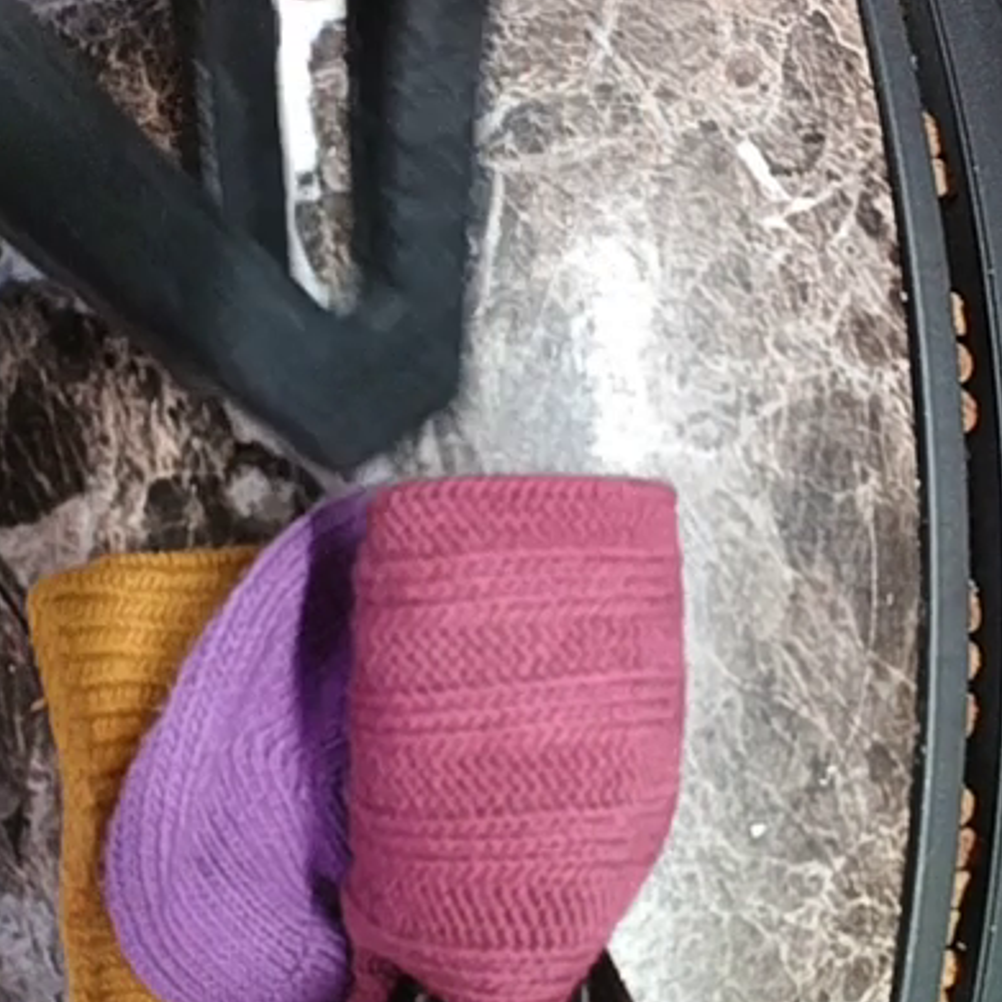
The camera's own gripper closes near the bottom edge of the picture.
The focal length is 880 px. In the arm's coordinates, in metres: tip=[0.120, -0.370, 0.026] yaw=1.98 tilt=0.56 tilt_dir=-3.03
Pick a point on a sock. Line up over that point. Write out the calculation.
Sock: at (119, 621)
Going straight down, the gripper lands at: (508, 974)
Gap right in the picture ≈ -0.043 m
Gap up in the picture ≈ 0.041 m
Picture right, in the arm's axes = (cos(yaw), sin(yaw)) = (cos(1.98), sin(1.98)) = (-0.398, 0.917)
Picture up, in the arm's axes = (-sin(yaw), cos(yaw)) = (-0.917, -0.398)
Move = gap right × picture right + gap up × picture up = -0.043 × (-0.398, 0.917) + 0.041 × (-0.917, -0.398) = (-0.020, -0.056) m
Goal = tip + move = (0.120, -0.370) + (-0.020, -0.056) = (0.100, -0.426) m
Distance to move = √((-0.020)² + (-0.056)²) = 0.059 m
Lined up already (within 0.02 m)? 0.059 ≥ 0.02, so no
